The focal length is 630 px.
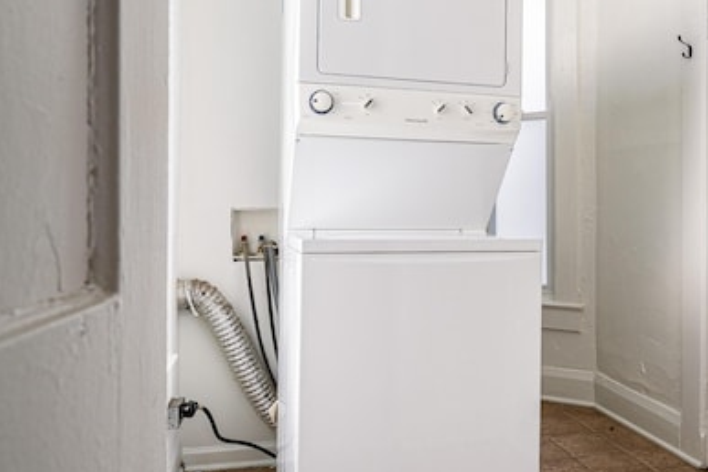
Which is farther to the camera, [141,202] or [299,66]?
[299,66]

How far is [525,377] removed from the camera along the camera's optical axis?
1679 millimetres

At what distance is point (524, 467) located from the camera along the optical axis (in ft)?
5.49

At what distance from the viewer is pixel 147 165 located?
1.63 ft

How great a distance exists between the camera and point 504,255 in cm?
166

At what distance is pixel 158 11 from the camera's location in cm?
52

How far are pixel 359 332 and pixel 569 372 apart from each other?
6.32 feet

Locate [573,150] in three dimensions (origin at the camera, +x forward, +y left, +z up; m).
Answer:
(3.10, -1.13, 0.44)

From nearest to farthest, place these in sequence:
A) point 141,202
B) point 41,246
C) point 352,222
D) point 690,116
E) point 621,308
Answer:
point 41,246
point 141,202
point 352,222
point 690,116
point 621,308

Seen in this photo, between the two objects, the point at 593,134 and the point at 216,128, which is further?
the point at 593,134

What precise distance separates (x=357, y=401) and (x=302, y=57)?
2.99 feet

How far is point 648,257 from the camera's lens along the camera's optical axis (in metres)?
2.59

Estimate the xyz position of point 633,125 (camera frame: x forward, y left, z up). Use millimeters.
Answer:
(2691, -1268, 501)

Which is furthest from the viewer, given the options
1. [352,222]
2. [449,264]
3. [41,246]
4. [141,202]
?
[352,222]

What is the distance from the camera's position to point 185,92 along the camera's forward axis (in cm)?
242

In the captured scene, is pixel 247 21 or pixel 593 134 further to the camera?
pixel 593 134

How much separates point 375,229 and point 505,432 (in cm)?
72

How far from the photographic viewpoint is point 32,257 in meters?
0.34

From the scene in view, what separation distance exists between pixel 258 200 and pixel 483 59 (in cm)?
108

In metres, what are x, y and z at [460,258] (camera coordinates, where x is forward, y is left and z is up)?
(1.64, -0.28, -0.06)

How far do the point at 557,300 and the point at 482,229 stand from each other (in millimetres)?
1382

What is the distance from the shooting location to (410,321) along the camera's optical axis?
1.61 meters

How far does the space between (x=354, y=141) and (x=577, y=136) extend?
1.75 m
